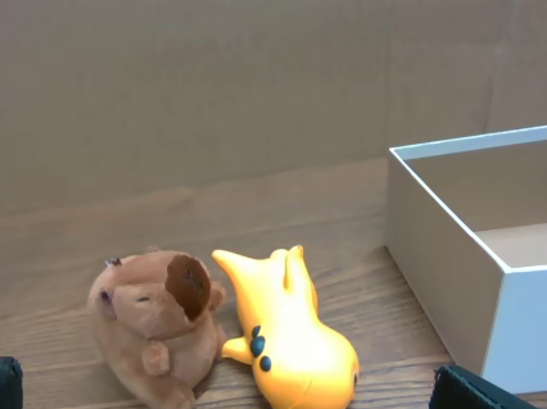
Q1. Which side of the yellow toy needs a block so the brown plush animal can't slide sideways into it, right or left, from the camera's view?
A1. Left.

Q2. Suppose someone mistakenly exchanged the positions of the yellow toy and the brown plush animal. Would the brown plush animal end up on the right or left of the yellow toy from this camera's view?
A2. Right.

